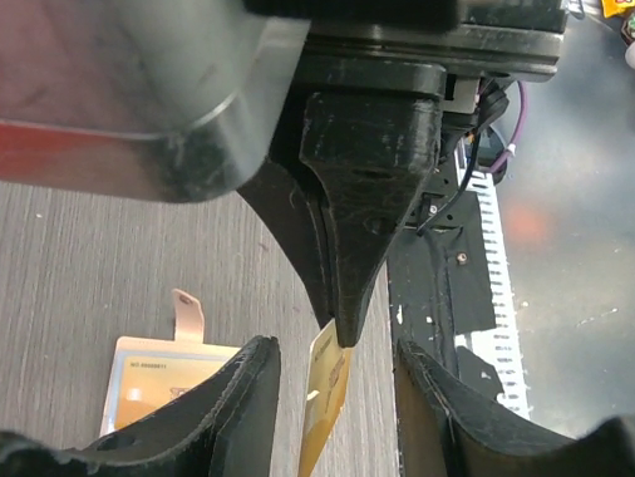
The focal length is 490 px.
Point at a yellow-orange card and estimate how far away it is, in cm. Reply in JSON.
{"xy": [153, 372], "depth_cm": 36.2}
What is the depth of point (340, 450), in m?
0.390
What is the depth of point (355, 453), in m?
0.392
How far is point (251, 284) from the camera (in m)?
0.413
